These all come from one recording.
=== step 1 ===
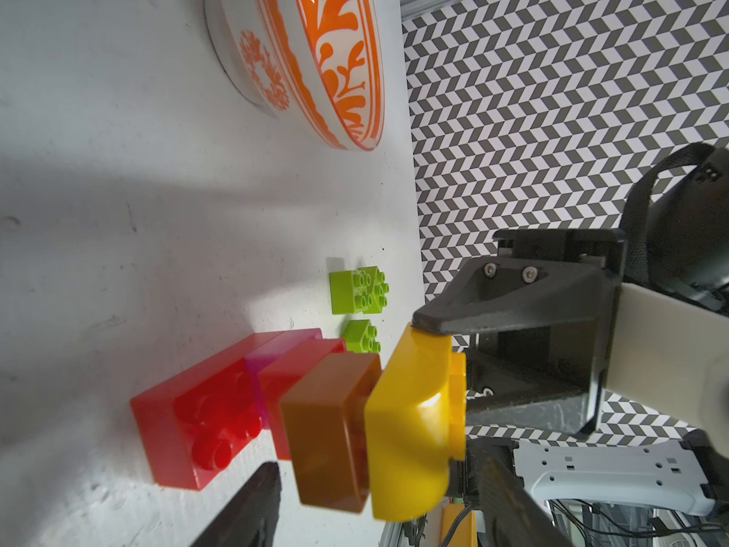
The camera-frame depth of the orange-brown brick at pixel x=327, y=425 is 0.079 metres.
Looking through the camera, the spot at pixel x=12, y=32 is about 0.082 metres away.
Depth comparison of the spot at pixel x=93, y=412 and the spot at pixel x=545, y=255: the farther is the spot at pixel x=545, y=255.
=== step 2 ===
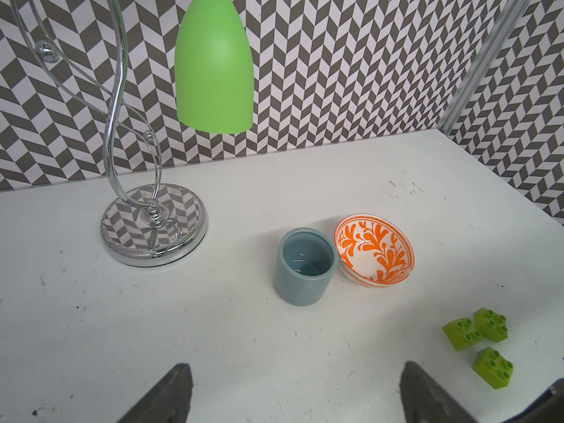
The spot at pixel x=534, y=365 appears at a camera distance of 0.321 metres.
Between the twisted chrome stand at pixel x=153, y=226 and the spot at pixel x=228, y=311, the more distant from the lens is the twisted chrome stand at pixel x=153, y=226.
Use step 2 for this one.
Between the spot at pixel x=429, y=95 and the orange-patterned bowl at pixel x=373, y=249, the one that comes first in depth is the orange-patterned bowl at pixel x=373, y=249.
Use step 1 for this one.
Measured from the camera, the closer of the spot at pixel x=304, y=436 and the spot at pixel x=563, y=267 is the spot at pixel x=304, y=436.
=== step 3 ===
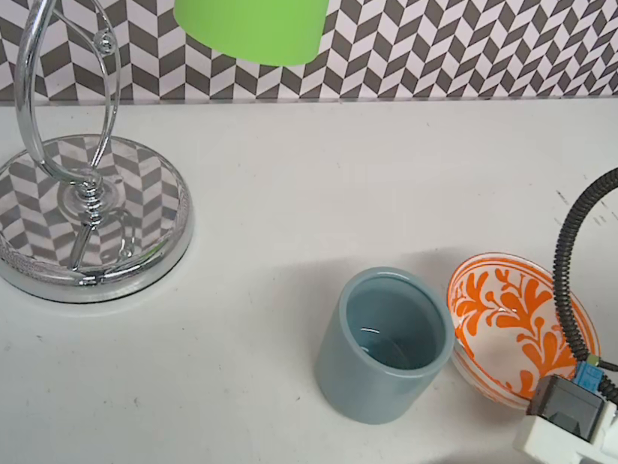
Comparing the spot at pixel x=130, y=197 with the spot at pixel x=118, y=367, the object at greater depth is the spot at pixel x=130, y=197.
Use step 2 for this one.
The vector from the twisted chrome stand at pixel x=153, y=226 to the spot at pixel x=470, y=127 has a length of 0.887 metres.
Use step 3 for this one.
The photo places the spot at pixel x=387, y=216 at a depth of 0.468 metres.
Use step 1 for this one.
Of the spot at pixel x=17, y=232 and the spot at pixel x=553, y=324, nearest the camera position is the spot at pixel x=17, y=232.
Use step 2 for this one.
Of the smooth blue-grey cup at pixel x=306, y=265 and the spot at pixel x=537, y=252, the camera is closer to the smooth blue-grey cup at pixel x=306, y=265.
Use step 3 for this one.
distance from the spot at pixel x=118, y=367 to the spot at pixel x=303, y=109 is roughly 0.318 metres
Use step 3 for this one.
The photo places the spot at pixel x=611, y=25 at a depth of 0.653 metres.
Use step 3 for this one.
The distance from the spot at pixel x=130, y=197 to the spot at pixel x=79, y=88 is 0.159 metres.
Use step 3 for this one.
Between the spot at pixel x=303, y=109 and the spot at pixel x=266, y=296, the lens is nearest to the spot at pixel x=266, y=296.
